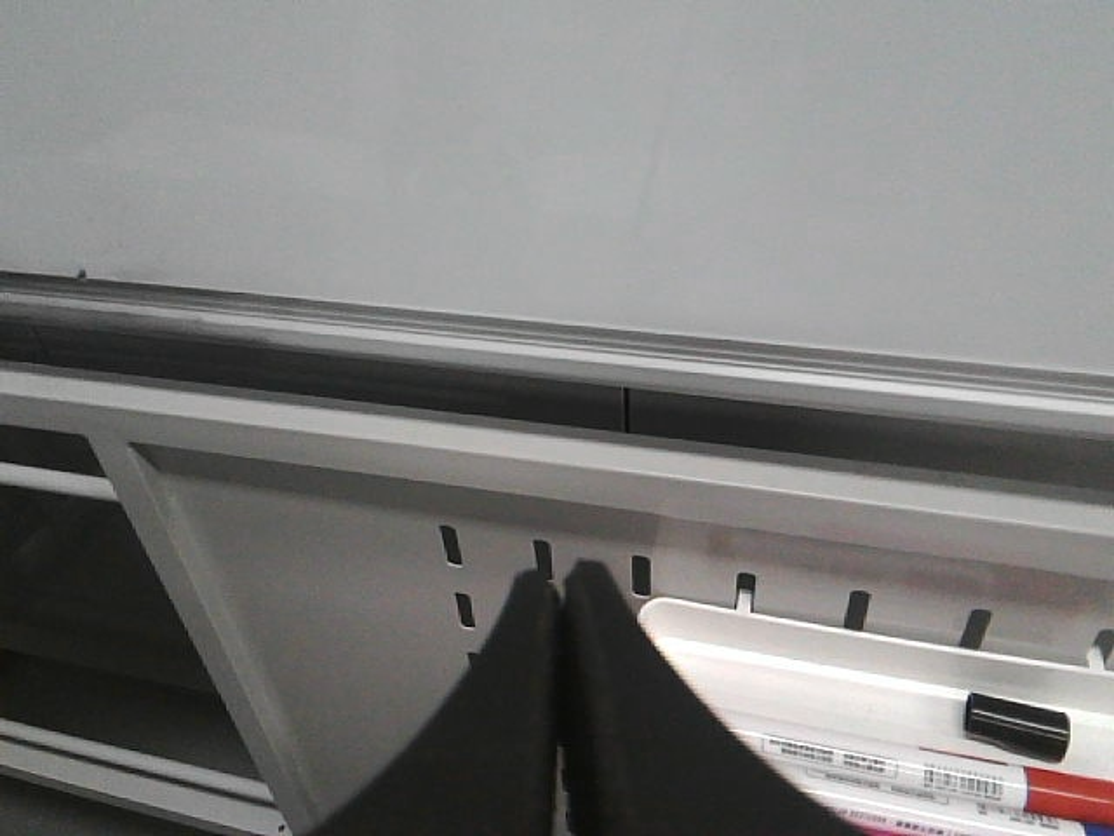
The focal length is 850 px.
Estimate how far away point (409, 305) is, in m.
0.272
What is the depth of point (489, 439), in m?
0.300
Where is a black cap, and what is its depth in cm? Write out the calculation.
Position in the image: (1019, 725)
Edges: (1011, 750), (1022, 702)
Apparent size = √((1022 − 1011)² + (750 − 702)²) = 49 px
Real size ≈ 1.7 cm
Depth = focal length × real size / apparent size = 850 × 1.7 / 49 = 29.5 cm
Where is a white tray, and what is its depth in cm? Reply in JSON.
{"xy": [871, 699], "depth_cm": 32.0}
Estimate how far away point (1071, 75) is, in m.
0.186
